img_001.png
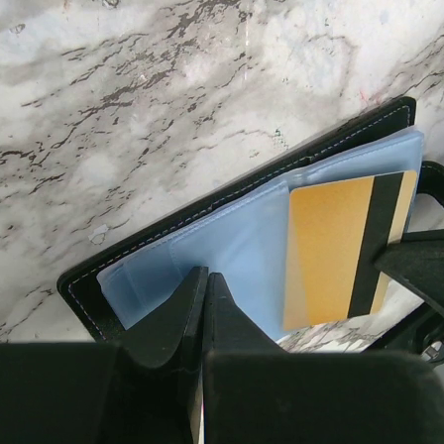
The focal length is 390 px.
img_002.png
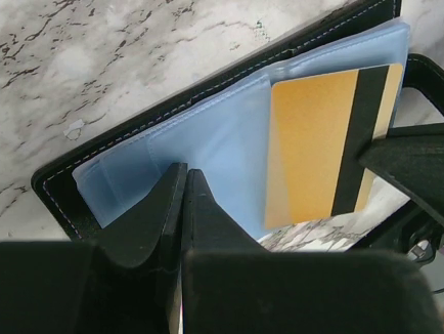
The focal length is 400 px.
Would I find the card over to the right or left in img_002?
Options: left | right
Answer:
right
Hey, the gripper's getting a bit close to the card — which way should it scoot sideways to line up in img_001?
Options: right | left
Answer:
right
